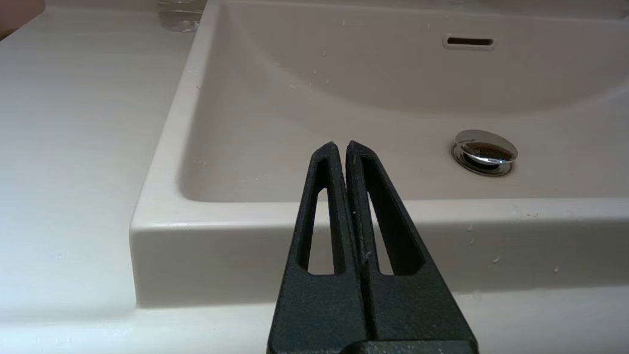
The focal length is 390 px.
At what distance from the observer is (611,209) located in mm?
203

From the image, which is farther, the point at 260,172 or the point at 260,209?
the point at 260,172

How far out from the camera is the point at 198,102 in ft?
0.82

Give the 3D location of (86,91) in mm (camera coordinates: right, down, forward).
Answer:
(-215, -81, 365)

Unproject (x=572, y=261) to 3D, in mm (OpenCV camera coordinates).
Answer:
(139, 45, 215)

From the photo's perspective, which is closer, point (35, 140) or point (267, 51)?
point (35, 140)

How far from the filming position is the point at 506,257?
0.679ft

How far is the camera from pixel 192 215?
0.575 ft

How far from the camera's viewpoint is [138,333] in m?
0.19

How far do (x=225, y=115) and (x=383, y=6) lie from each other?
0.870 feet

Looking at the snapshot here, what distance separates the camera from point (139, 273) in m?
0.18

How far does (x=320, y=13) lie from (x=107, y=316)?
0.38 metres

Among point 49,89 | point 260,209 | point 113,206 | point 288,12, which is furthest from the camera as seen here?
point 288,12

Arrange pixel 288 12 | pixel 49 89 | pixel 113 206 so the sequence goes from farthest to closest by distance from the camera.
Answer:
pixel 288 12 > pixel 49 89 > pixel 113 206

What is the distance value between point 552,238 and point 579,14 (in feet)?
1.47

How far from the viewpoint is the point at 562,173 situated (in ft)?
1.41

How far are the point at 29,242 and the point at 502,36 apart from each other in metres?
0.52

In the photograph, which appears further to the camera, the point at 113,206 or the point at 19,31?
the point at 19,31

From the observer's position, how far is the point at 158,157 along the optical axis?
20.3 cm

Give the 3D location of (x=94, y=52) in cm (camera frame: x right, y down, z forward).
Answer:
(-24.1, -13.6, 42.4)

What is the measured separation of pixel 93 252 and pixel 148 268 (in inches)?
2.83

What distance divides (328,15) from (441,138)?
7.78 inches

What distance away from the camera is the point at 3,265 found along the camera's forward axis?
21.9cm
